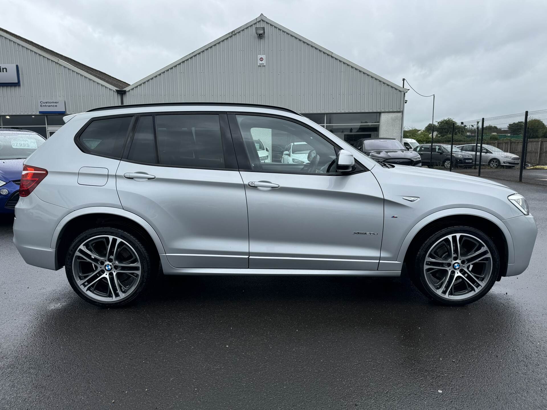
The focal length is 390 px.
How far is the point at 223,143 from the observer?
3.52 meters

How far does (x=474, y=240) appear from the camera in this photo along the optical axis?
3.47m

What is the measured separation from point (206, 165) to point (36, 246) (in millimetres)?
1688

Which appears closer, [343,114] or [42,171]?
[42,171]

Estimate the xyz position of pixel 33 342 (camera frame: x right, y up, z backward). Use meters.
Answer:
(-1.86, -1.07, -3.01)

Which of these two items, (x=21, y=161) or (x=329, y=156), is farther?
(x=21, y=161)

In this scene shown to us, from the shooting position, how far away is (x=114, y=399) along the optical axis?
7.63ft

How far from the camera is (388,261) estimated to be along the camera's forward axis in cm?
345

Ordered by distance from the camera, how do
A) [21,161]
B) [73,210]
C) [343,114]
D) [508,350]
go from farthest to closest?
[343,114] > [21,161] > [73,210] > [508,350]

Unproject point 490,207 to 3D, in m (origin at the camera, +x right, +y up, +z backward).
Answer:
(1.90, -0.03, -3.40)

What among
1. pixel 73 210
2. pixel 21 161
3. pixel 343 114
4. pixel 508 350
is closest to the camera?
pixel 508 350

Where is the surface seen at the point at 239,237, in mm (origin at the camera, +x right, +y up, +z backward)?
(-303, -290, -3428)

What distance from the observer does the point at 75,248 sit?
11.4 feet

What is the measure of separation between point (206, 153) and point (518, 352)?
9.56 ft

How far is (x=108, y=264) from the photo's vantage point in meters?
3.52

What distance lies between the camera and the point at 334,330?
3.16 meters

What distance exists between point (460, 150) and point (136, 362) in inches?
820

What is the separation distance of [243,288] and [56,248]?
1.82 m

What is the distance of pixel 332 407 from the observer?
7.39ft

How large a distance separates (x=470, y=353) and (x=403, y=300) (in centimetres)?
97

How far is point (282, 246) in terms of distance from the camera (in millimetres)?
3420

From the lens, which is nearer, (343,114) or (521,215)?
(521,215)

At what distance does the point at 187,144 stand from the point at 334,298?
2041 millimetres
